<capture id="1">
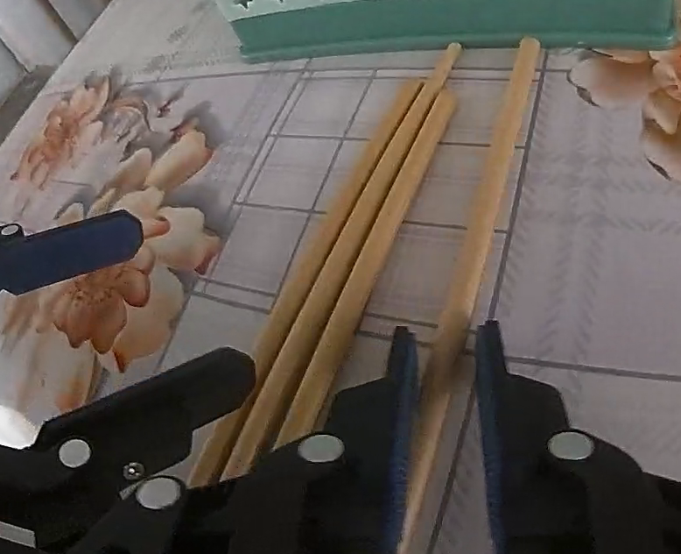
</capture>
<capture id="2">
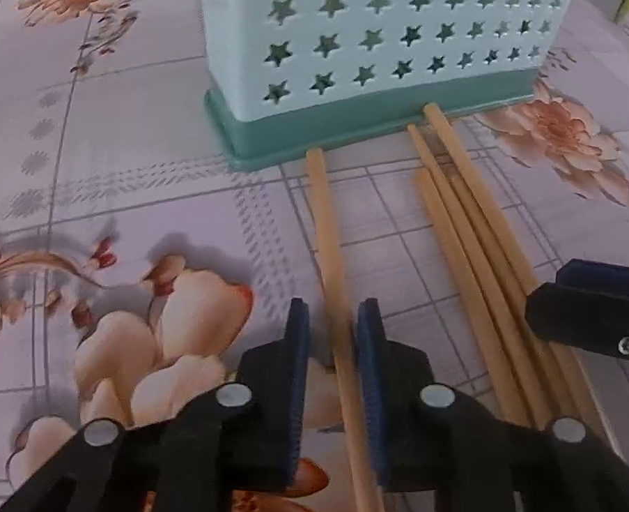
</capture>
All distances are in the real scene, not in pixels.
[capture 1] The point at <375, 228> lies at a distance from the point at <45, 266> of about 11.4 centimetres.
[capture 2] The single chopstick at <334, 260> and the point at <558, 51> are 26.8 centimetres apart.
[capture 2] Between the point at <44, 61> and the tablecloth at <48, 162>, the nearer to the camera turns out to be the tablecloth at <48, 162>.
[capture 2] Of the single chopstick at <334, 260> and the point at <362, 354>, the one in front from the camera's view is the point at <362, 354>.
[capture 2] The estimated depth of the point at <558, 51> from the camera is 26.2 centimetres.
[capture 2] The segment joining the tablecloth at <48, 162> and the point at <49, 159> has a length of 0.2 centimetres.
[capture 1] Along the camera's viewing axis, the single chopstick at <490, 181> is 14.9 centimetres out.
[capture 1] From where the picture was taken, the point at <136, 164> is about 22.9 centimetres away.
